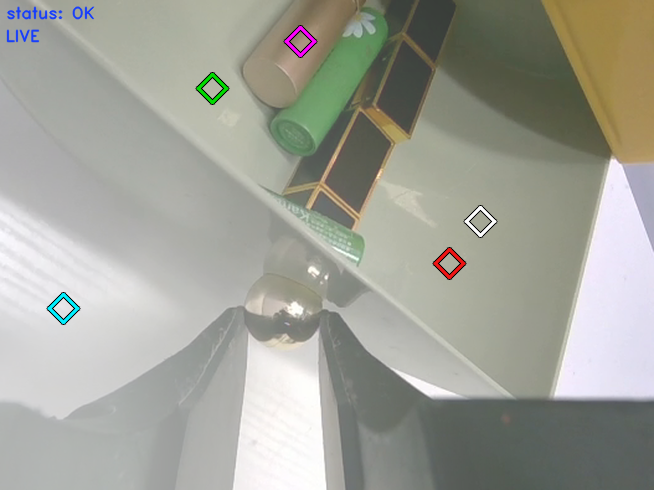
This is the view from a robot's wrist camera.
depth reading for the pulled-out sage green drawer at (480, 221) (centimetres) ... 22.3
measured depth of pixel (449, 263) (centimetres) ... 21.5
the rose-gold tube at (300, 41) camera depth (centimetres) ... 17.1
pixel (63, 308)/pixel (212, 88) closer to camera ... pixel (63, 308)
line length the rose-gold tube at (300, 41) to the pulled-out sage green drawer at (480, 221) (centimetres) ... 11.1
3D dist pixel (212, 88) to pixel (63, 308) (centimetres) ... 8.9
